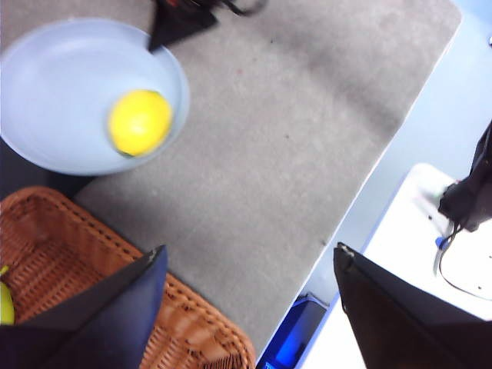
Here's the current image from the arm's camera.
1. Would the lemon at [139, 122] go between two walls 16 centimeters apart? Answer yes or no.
Yes
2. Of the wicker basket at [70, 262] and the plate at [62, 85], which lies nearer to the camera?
The wicker basket
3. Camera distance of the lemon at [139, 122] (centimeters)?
Approximately 41.8 centimeters
